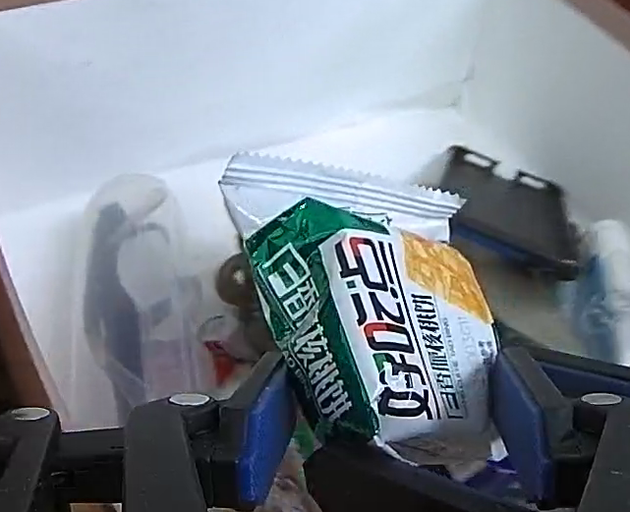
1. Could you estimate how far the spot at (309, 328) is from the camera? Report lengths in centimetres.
Around 13.7cm
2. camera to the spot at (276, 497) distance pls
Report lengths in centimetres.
Around 21.2cm
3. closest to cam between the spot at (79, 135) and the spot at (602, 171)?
The spot at (79, 135)
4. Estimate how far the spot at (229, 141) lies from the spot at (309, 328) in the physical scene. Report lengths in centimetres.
Around 24.5cm
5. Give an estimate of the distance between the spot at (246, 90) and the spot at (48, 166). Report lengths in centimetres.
Around 10.2cm
